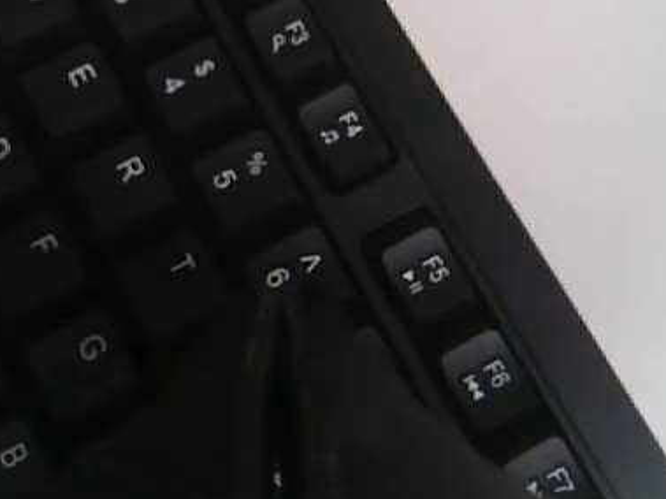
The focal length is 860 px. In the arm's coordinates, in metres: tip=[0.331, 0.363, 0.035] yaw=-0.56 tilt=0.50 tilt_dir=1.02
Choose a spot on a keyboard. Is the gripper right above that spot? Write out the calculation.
Keyboard: at (67, 81)
Going straight down, the gripper lands at: (274, 371)
Error right in the picture ≈ -0.037 m
Error up in the picture ≈ 0.048 m
Picture right, in the arm's axes = (cos(yaw), sin(yaw)) = (cos(-0.56), sin(-0.56)) = (0.847, -0.531)
Picture up, in the arm's axes = (-sin(yaw), cos(yaw)) = (0.531, 0.847)
Move = error right * picture right + error up * picture up = -0.037 * (0.847, -0.531) + 0.048 * (0.531, 0.847) = (-0.006, 0.060) m
Goal = tip + move = (0.331, 0.363) + (-0.006, 0.060) = (0.325, 0.423) m
Length of the move = sqrt((-0.006)^2 + 0.060^2) = 0.060 m
Lined up (within 0.02 m)? 0.060 >= 0.02, so no
